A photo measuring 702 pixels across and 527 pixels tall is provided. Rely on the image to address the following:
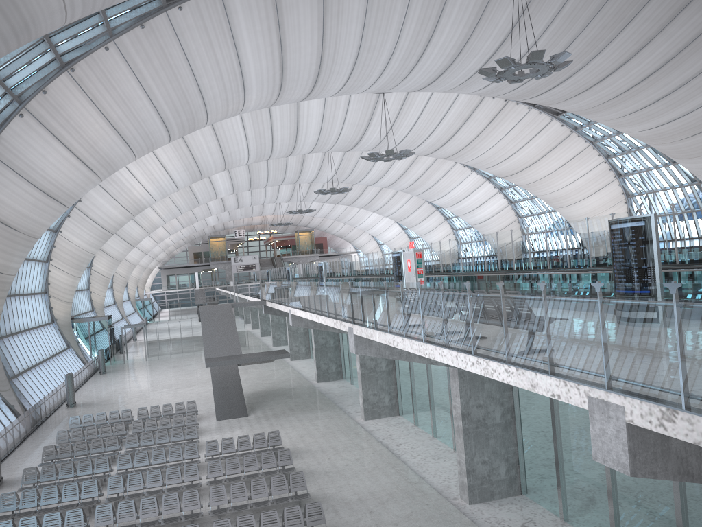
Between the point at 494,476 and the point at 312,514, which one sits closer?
the point at 312,514

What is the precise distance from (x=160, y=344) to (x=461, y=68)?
33.7 m

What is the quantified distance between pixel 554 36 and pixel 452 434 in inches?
875

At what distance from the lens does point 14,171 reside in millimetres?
25798

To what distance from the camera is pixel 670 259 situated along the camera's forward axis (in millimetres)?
13185

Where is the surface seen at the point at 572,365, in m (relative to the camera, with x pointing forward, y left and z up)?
(6.45, -2.34, -1.08)

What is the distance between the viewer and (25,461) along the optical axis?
23467 millimetres

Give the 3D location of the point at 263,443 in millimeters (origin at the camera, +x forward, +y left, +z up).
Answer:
(21773, 3130, -6445)

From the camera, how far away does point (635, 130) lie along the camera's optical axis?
41187 mm

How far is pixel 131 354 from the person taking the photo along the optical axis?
188 ft

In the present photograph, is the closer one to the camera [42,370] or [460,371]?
[460,371]

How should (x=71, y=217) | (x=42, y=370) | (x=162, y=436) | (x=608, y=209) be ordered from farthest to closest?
(x=608, y=209), (x=71, y=217), (x=42, y=370), (x=162, y=436)

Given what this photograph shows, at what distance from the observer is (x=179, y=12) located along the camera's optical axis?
80.3 feet

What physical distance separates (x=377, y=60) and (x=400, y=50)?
1.26m

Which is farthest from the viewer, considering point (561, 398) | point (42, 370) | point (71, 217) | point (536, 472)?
point (71, 217)

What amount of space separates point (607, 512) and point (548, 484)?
7.35 ft

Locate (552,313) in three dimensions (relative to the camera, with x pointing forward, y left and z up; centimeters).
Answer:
(672, -223, -55)

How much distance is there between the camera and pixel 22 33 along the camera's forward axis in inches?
566

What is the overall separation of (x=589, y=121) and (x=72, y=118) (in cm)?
3885

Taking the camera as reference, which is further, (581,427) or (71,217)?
(71,217)

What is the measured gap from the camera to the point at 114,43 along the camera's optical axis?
24201 millimetres

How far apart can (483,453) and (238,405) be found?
15.4 metres

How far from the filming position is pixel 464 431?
52.6 ft
